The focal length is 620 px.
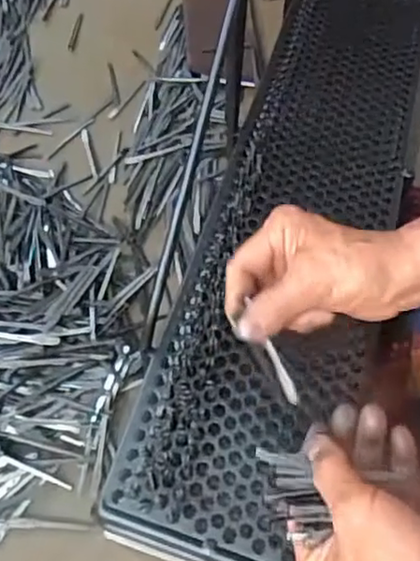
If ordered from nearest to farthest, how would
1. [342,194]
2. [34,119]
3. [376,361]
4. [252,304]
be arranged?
[252,304]
[342,194]
[376,361]
[34,119]

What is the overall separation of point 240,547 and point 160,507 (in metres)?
0.05

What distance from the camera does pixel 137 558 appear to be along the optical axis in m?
0.45

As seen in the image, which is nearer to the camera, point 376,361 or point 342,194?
point 342,194

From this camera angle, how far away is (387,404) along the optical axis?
1.789 feet

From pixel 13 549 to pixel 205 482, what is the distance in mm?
144

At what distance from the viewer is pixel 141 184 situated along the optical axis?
0.59m

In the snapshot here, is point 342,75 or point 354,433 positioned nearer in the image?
point 354,433

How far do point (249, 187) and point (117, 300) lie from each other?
0.463 ft

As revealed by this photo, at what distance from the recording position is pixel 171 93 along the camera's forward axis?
631mm

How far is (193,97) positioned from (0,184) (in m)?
0.21

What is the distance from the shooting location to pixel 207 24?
0.64 m

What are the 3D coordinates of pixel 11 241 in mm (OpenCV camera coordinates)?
(-167, -36, 528)

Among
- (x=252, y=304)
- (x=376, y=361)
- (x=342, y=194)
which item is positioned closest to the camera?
(x=252, y=304)

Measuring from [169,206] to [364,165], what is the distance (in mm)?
181

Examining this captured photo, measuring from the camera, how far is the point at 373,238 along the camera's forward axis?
1.198ft

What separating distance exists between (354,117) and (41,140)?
314 millimetres

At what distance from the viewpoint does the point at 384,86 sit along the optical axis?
55.1 centimetres

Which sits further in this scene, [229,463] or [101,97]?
[101,97]

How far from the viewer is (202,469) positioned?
0.41 metres

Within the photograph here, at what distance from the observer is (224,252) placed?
1.527 feet

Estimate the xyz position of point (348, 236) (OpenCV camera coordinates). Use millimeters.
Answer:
(82, -27, 365)

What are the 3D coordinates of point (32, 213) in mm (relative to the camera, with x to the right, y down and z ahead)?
(-158, -62, 552)
